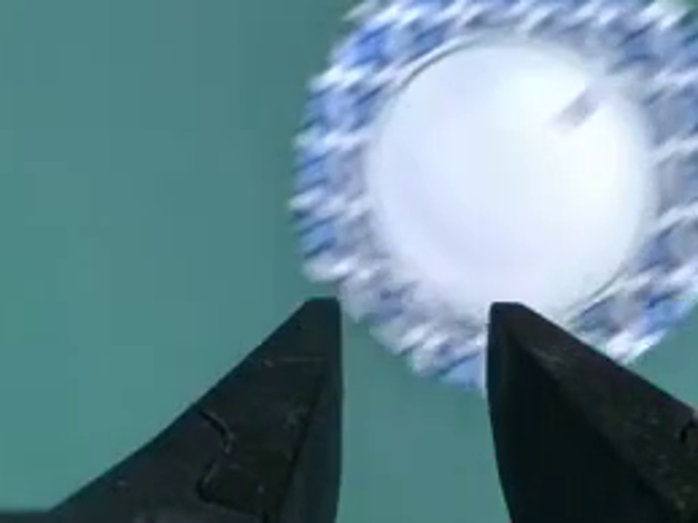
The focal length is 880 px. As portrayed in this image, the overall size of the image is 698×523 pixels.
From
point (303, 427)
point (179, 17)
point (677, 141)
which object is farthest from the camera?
point (179, 17)

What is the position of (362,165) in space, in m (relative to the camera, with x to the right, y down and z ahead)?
(0.006, -0.043, 0.389)

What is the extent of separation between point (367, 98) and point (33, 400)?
214mm

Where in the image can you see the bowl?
(513, 163)

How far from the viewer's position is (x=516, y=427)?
0.091 metres

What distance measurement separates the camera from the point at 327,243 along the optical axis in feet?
1.203

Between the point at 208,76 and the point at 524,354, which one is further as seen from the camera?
the point at 208,76

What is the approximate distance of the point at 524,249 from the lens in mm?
385

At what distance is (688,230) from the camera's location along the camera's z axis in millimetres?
350

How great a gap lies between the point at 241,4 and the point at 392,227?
0.130 m

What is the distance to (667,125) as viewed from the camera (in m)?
0.362

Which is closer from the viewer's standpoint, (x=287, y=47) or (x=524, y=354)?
(x=524, y=354)

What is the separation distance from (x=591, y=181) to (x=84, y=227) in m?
0.236

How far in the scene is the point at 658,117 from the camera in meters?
0.364

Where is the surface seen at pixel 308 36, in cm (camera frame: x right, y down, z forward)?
(-1.9, -10.6, 40.5)

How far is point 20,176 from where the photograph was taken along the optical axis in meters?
0.420

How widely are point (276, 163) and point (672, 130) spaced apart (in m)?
0.175

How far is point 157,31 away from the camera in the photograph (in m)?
0.413
